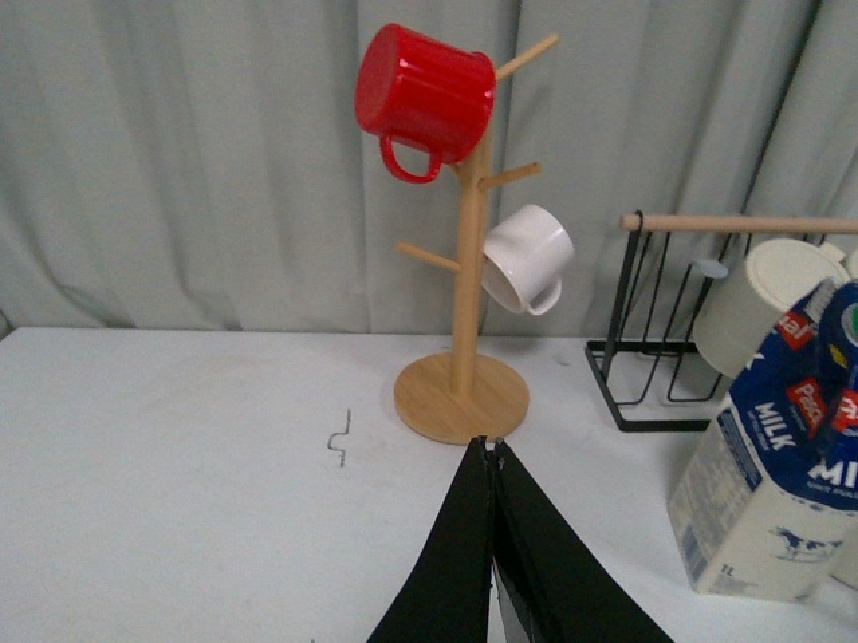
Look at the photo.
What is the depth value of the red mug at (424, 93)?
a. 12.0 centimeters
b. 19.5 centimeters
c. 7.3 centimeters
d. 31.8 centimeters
d
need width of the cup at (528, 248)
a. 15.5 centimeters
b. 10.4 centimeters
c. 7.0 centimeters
c
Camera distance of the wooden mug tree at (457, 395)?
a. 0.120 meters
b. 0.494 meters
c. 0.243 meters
b
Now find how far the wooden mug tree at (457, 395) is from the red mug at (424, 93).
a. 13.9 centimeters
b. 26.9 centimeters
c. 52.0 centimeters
b
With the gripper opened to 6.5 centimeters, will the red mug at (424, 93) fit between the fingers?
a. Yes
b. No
b
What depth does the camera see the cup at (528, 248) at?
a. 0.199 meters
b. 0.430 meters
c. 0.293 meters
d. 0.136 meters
b
